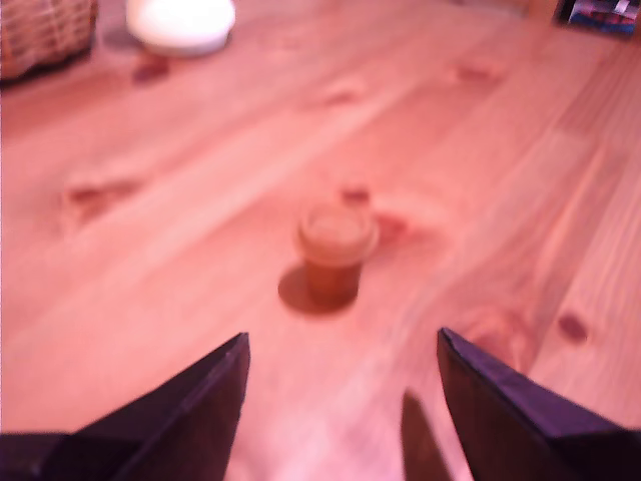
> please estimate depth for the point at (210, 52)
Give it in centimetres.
35
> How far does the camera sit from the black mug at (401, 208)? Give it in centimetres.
no black mug in view
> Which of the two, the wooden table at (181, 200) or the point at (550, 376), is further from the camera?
wooden table at (181, 200)
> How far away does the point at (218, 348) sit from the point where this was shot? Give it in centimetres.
12
